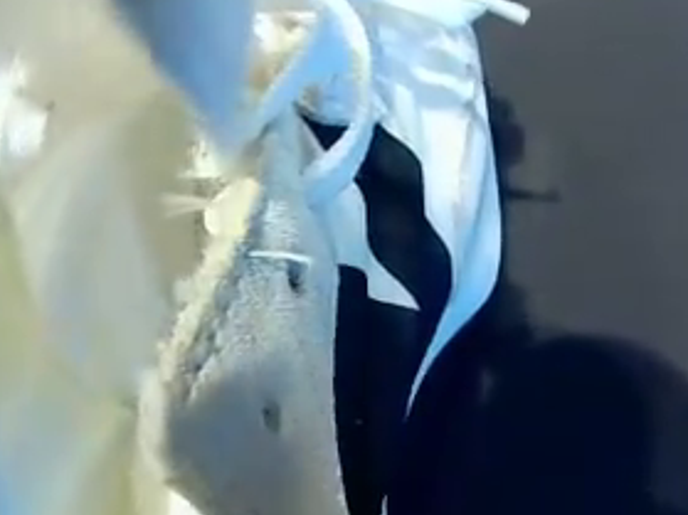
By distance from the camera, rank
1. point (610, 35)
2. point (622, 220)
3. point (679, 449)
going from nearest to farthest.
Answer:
point (679, 449), point (622, 220), point (610, 35)

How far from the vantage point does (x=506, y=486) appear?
0.14 m

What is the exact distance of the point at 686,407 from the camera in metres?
0.13

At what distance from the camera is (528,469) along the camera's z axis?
0.14m

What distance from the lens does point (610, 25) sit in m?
0.17

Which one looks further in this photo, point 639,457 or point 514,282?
point 514,282

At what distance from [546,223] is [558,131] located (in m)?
0.04

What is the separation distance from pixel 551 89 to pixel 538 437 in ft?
0.39

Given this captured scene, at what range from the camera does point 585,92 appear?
168 mm

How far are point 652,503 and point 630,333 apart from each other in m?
0.05

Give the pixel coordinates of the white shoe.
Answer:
(136,291)

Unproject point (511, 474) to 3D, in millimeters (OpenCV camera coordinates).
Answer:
(50, 62, 137)

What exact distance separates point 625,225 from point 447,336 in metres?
0.07

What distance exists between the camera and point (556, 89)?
6.74 inches

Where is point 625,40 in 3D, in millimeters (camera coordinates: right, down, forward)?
(108, -88, 169)

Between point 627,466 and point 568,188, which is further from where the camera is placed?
point 568,188

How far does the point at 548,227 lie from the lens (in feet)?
0.51

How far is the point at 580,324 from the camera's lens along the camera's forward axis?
0.14 metres
